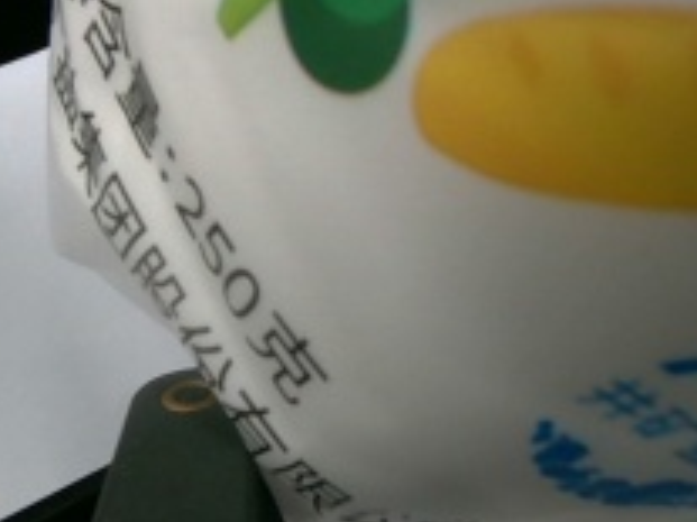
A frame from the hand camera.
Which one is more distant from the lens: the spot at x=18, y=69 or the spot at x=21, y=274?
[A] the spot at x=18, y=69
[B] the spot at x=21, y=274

A

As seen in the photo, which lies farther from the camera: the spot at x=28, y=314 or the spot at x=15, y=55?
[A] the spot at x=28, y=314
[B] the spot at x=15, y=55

B

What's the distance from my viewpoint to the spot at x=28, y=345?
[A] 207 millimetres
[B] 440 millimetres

A

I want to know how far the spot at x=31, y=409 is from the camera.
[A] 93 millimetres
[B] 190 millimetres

B

